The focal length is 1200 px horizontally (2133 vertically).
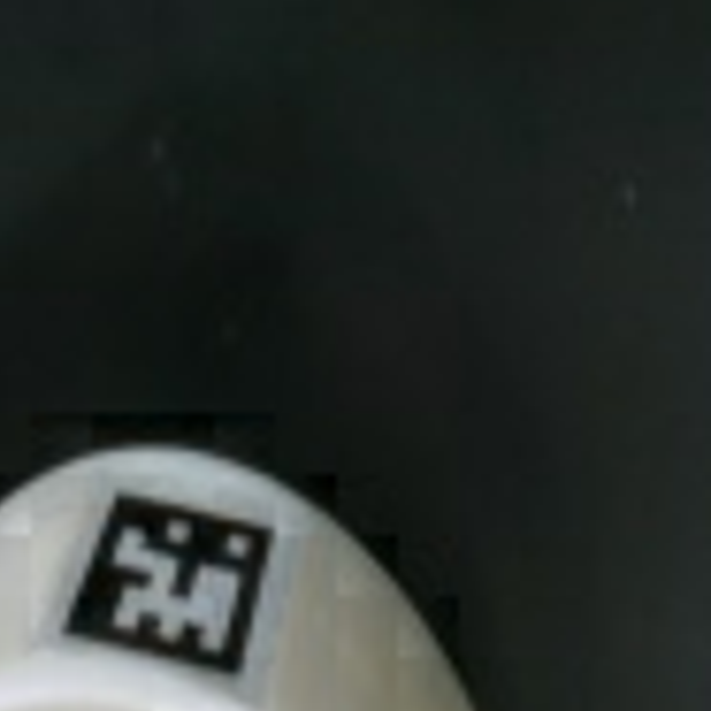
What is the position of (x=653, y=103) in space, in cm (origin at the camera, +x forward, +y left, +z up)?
(14.0, -3.4, 1.6)

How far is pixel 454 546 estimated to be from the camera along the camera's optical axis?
154 mm

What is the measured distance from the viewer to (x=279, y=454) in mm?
155

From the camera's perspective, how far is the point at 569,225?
14.4 cm

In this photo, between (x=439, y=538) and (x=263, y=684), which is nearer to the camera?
(x=263, y=684)

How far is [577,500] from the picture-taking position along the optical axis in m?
0.15

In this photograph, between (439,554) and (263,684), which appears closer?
(263,684)

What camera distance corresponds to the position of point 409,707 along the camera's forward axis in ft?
0.48

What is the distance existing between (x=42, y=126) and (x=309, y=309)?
3.5 cm

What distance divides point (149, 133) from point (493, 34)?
1.66 inches

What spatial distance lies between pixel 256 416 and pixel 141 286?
0.68 inches

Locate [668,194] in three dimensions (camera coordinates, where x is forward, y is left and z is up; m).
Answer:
(0.142, -0.037, 0.011)

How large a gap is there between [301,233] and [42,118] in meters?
0.03

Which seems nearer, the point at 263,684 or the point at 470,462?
the point at 263,684

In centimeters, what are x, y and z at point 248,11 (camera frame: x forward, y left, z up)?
(14.3, 1.3, 2.3)

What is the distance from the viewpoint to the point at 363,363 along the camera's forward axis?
151 millimetres

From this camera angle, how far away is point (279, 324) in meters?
0.15

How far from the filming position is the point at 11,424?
0.520 ft

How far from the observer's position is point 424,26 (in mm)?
141

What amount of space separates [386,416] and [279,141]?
0.078 feet
